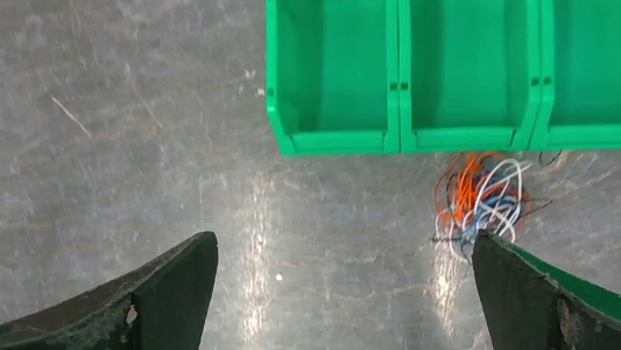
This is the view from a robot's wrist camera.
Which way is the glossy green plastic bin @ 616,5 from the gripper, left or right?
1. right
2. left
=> 1. right
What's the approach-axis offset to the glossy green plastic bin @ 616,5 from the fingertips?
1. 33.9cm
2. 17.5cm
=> 1. 33.9cm
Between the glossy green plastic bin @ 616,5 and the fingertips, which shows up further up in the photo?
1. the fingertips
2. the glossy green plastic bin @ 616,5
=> 2. the glossy green plastic bin @ 616,5
